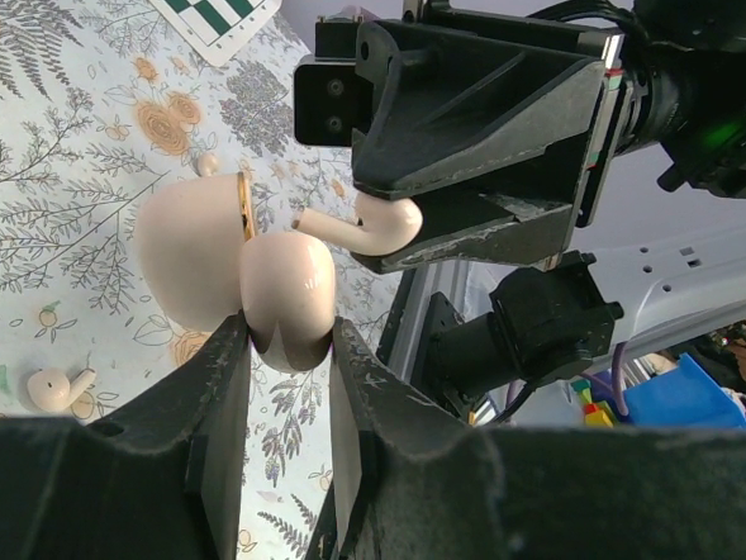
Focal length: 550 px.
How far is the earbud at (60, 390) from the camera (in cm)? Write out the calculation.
Physical span: about 2.4 cm
Opposite edges: (28, 390), (85, 390)
Span in pixels = 85 - 28 = 57 px
Depth = focal length * physical span / span in pixels = 550 * 2.4 / 57 = 23.2 cm
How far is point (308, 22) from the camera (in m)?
0.709
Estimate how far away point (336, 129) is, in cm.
26.8
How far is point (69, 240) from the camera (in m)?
0.274
